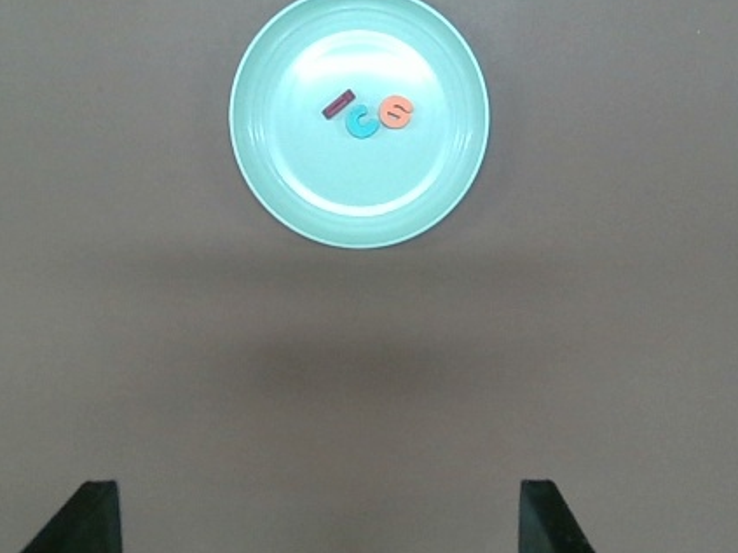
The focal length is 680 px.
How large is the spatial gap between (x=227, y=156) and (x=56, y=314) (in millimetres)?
197

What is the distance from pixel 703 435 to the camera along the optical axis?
59.6 centimetres

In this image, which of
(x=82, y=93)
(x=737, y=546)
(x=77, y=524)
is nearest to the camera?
(x=77, y=524)

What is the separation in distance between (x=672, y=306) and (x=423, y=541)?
0.981ft

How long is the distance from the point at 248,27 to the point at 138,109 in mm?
108

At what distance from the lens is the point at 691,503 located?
0.611 meters

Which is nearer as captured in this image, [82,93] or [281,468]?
[82,93]

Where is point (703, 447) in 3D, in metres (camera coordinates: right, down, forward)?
(0.293, 0.149, 0.599)

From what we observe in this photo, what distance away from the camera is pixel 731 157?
540mm

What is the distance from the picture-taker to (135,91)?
521 millimetres

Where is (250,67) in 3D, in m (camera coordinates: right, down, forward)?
(-0.089, -0.157, 0.499)

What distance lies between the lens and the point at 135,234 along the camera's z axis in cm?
54.8

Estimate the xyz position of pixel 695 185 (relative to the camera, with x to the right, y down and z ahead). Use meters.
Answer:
(0.265, -0.074, 0.545)

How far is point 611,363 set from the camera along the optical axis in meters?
0.579

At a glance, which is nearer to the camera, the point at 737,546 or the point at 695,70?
the point at 695,70

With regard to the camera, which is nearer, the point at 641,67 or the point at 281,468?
the point at 641,67

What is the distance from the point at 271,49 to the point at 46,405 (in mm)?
356

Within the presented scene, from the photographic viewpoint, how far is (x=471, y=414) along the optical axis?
23.13 inches

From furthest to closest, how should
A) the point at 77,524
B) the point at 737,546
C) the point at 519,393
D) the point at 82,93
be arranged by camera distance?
the point at 737,546 → the point at 519,393 → the point at 82,93 → the point at 77,524

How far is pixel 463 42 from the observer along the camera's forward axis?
489mm

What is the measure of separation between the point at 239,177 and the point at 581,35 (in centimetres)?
29.1

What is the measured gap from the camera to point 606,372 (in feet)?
1.905

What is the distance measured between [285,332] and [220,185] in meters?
0.132
